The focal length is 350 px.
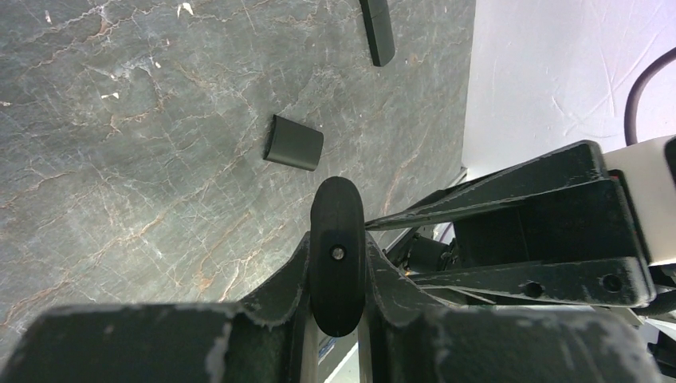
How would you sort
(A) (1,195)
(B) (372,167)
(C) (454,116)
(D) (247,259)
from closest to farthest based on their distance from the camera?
(A) (1,195), (D) (247,259), (B) (372,167), (C) (454,116)

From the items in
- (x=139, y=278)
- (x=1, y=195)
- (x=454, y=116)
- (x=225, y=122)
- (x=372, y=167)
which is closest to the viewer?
(x=1, y=195)

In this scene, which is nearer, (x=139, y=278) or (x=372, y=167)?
(x=139, y=278)

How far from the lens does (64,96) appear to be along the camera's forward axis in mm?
177

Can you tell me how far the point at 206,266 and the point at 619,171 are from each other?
27.8cm

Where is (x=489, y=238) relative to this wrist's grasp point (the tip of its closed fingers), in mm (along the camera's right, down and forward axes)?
(94, 10, 66)

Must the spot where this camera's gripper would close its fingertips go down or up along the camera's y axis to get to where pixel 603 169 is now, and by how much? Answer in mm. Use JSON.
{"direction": "up", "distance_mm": 30}

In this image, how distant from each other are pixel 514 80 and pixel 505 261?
58.5 cm

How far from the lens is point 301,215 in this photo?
35.6 cm

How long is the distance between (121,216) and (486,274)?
0.711 feet

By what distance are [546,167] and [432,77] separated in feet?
1.325

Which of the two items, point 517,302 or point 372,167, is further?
point 372,167

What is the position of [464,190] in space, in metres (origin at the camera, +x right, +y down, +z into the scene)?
(0.068, -0.001, 0.195)

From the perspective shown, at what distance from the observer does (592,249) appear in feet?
0.566

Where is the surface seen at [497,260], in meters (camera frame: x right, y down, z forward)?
(0.095, 0.042, 0.212)

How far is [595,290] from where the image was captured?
0.160 m

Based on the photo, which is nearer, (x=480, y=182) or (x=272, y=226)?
(x=480, y=182)

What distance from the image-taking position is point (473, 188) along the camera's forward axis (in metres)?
0.190

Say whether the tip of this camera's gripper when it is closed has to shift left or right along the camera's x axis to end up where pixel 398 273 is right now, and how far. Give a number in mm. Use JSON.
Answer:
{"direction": "right", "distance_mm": 17}

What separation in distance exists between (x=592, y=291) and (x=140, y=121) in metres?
0.262

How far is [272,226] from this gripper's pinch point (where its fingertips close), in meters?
0.187

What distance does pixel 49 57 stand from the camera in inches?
6.66

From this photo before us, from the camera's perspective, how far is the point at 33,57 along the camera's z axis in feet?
0.540

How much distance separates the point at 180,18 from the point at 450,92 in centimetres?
51.2

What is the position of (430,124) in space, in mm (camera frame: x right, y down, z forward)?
(145, -114, 578)

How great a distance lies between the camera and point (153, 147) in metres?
0.219

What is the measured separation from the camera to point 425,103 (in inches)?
21.35
